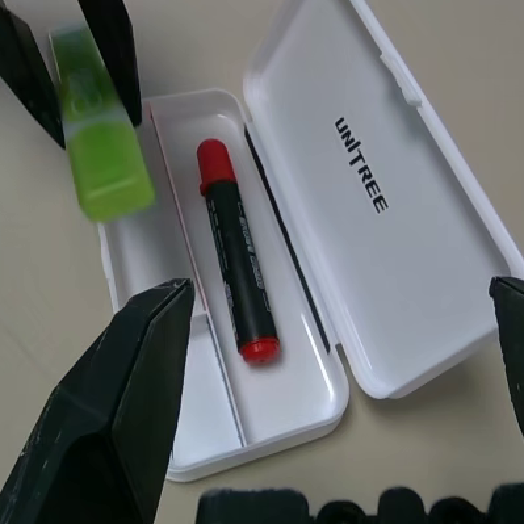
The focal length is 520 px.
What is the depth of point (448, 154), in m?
0.18
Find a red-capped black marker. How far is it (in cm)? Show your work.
Location: (234, 254)
Edges: (218, 256), (253, 248)
Apparent span = sqrt((253 - 218)**2 + (256 - 248)**2) = 36 px
Actual span ~ 1.6 cm
Depth = focal length * actual span / apparent span = 520 * 1.6 / 36 = 23.1 cm
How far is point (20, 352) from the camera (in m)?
0.21
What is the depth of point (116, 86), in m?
0.23
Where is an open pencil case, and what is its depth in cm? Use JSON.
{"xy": [218, 294], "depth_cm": 23.2}
